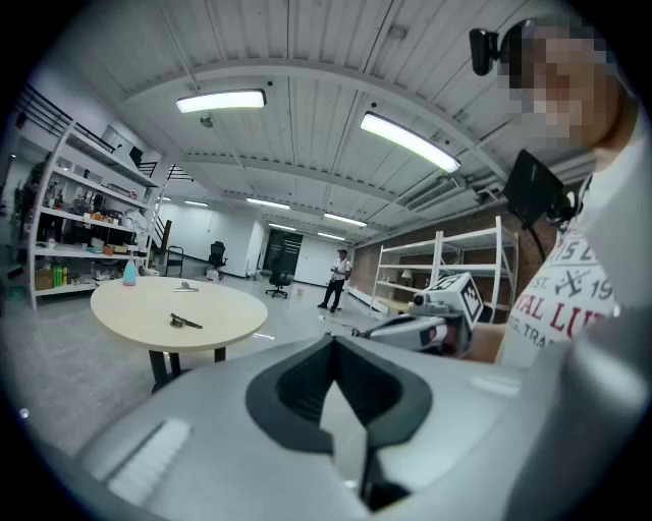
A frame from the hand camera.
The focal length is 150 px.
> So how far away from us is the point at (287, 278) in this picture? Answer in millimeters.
4381 millimeters
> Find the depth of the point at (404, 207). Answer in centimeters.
285 centimeters
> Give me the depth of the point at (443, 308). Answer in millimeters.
173 millimeters
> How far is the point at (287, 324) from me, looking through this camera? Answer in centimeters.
246 centimeters
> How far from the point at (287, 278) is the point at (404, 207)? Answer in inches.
139 inches
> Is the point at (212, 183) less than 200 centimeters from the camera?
No
